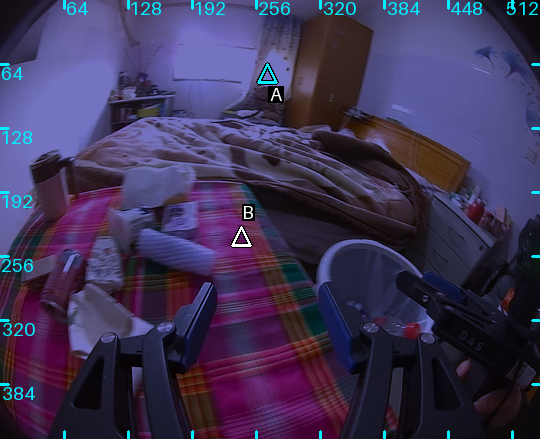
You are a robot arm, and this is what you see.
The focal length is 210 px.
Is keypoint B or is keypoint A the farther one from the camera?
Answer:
keypoint A
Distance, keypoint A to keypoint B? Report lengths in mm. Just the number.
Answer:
2559
